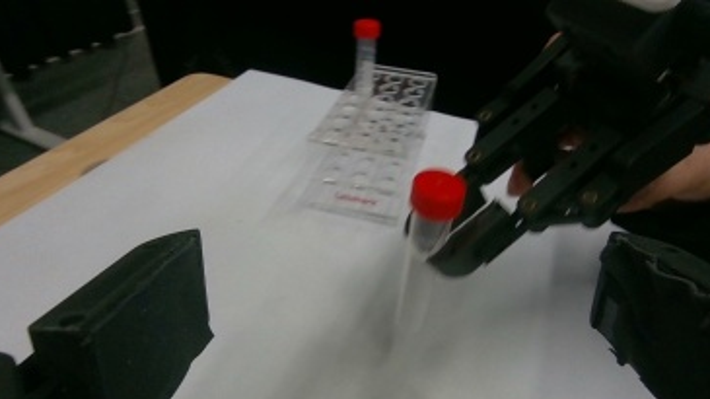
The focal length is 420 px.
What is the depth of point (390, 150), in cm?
33.5
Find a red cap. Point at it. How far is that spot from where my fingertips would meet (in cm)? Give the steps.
Where the fingertips would meet: pixel (395, 262), depth: about 11.4 cm
Red cap: pixel (438, 187), depth: about 16.6 cm
Ahead = object depth - fingertip depth = 16.6 - 11.4 = 5.2 cm
Right of the fingertips: about 2.1 cm
Down from the fingertips: about -2.6 cm
Total distance = sqrt(ahead^2 + right^2 + down^2) = sqrt(5.2^2 + 2.1^2 + (-2.6)^2) = 6.2 cm
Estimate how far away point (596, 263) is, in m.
0.344
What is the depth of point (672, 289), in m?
0.070
